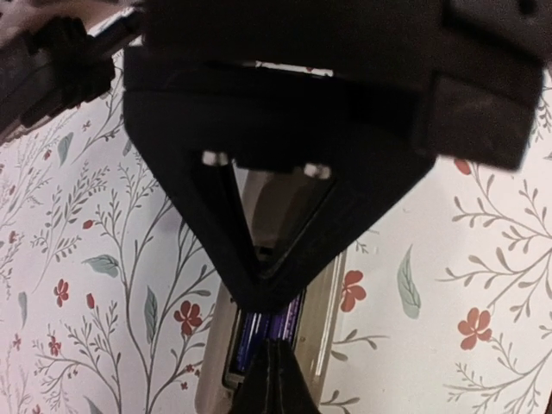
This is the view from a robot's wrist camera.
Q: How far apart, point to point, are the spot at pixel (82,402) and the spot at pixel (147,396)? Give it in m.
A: 0.051 meters
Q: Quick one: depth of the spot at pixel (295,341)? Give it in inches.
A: 3.8 inches
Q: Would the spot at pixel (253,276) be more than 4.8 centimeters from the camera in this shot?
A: Yes
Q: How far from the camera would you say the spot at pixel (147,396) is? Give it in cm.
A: 11.5 centimeters
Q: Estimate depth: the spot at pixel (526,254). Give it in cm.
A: 10.5 centimeters
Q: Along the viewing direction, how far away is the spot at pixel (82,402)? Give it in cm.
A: 11.8 centimeters
